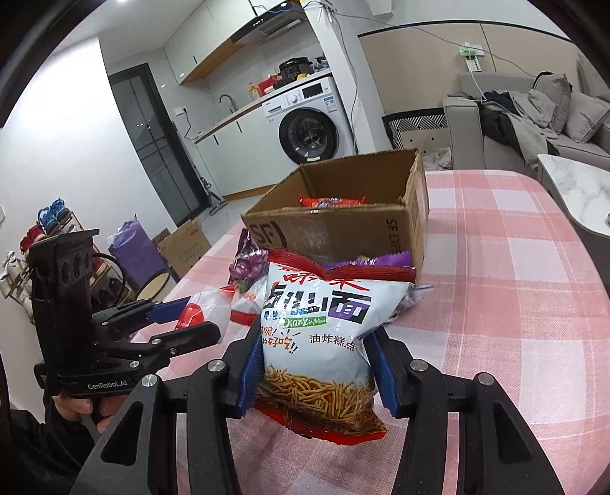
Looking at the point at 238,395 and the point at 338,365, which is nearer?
the point at 238,395

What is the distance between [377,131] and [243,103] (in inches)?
78.05

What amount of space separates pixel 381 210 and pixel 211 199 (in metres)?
3.372

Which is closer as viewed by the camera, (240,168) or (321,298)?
(321,298)

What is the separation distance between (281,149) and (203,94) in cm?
190.5

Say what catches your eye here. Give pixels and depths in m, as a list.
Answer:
- cardboard box [344,220]: 0.227 m
- noodle bag [317,343]: 0.090 m
- counter [498,289]: 0.195 m

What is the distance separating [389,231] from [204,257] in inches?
18.76

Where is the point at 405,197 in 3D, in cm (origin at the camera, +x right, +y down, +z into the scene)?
(8.9, -4.6, 19.4)

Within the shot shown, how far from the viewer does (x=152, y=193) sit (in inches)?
68.08

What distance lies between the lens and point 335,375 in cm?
8.5

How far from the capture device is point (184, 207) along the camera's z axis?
2.852 meters

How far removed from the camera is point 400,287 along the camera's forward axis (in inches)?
4.13

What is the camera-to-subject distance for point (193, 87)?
260.8 cm

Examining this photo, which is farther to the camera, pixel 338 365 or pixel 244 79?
pixel 244 79

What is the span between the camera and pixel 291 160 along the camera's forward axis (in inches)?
83.71

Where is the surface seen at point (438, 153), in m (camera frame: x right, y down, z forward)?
(1.230, -0.901, 1.827)

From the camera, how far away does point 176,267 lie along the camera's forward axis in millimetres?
1562

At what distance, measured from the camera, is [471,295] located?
0.681 feet
